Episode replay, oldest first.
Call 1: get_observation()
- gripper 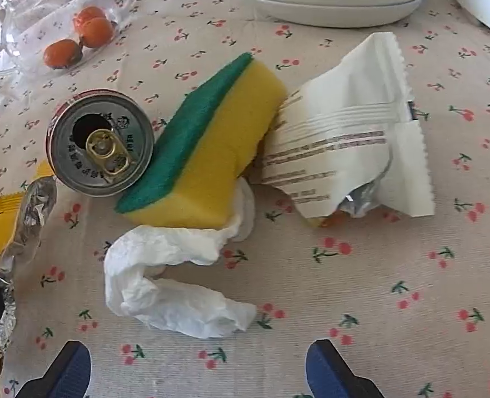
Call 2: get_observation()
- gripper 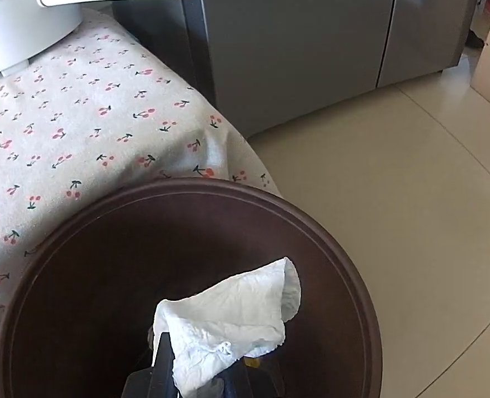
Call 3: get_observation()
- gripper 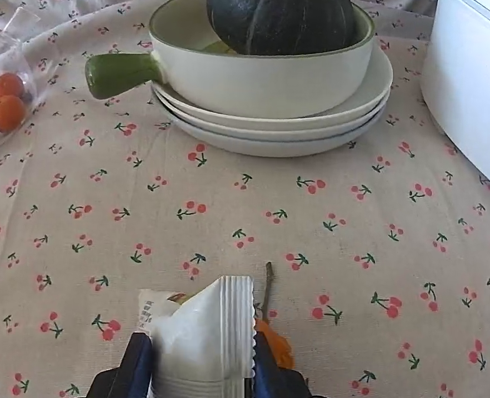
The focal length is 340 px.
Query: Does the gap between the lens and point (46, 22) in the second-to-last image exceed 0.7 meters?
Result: no
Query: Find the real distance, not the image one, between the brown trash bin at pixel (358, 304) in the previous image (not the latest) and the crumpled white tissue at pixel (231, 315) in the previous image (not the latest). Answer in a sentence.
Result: Going straight from the brown trash bin at pixel (358, 304) in the previous image (not the latest) to the crumpled white tissue at pixel (231, 315) in the previous image (not the latest) covers 0.124 meters.
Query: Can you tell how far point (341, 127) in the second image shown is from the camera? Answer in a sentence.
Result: The depth of point (341, 127) in the second image shown is 0.705 meters.
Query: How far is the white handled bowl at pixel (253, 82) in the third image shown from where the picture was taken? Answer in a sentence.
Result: The white handled bowl at pixel (253, 82) in the third image shown appears at a camera distance of 0.175 meters.
